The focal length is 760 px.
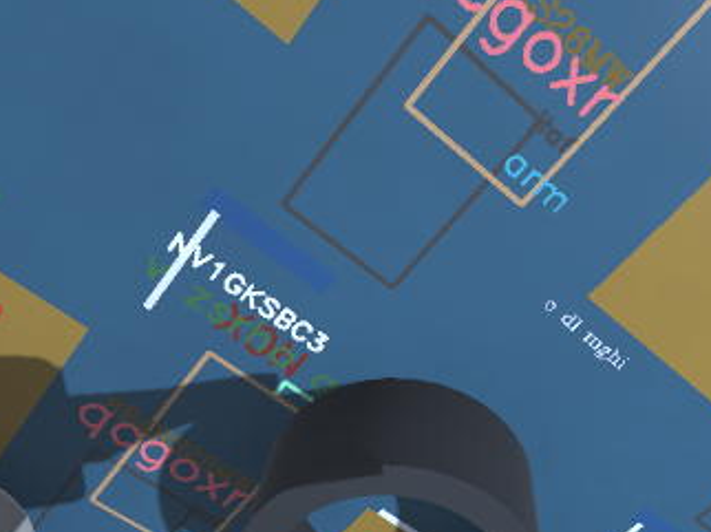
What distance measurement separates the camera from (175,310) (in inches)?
10.04

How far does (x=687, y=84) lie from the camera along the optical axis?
0.208m

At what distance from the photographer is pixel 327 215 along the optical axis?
23.6 centimetres

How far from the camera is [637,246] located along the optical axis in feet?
0.745

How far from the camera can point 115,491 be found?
0.288 metres

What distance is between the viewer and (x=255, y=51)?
8.70 inches

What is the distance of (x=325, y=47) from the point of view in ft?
0.715
